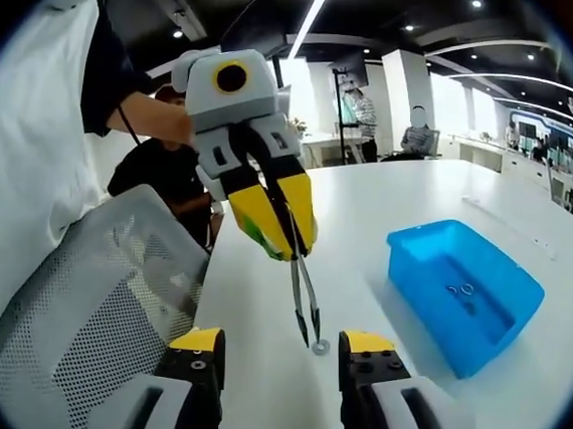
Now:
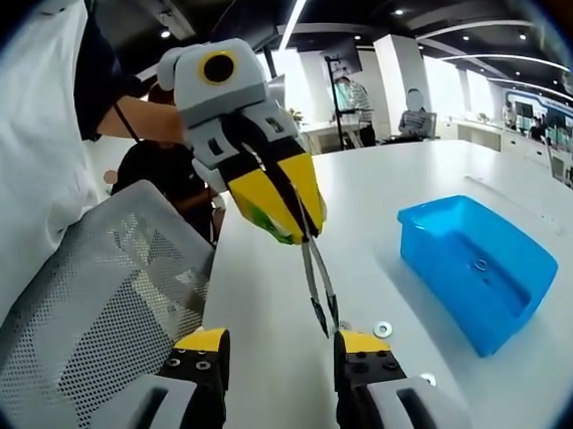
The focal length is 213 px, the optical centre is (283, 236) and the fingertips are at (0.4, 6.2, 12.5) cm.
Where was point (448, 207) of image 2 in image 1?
[439, 231]
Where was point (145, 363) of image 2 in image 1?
[136, 361]
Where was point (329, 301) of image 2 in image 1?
[312, 314]
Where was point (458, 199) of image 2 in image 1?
[450, 223]
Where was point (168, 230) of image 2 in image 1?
[165, 234]
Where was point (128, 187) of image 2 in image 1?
[129, 190]
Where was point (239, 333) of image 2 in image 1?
[232, 336]
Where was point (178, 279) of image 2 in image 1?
[172, 281]
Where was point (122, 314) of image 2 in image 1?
[117, 314]
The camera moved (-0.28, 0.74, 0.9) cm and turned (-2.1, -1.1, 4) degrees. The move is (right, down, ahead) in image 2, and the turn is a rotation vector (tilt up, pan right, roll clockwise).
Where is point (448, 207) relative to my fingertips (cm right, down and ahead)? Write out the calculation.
In image 1: (439, 231)
Lens distortion: too large to triangulate
Estimated depth ≈ 19.9 cm
Right of the camera ≈ 20.0 cm
Down from the camera ≈ -3.6 cm
From the fingertips = (right, down, depth) − fingertips = (20.0, -3.6, 19.9) − (0.4, 6.2, 12.5) = (19.6, -9.8, 7.4) cm
Between the fingers? no
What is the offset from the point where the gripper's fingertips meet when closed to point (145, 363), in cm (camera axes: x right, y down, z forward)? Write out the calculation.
In image 1: (136, 361)
Lens distortion: too large to triangulate
Estimated depth ≈ 13.8 cm
Right of the camera ≈ -12.7 cm
Down from the camera ≈ 11.6 cm
From the fingertips = (right, down, depth) − fingertips = (-12.7, 11.6, 13.8) − (0.4, 6.2, 12.5) = (-13.1, 5.4, 1.3) cm
Between the fingers? no
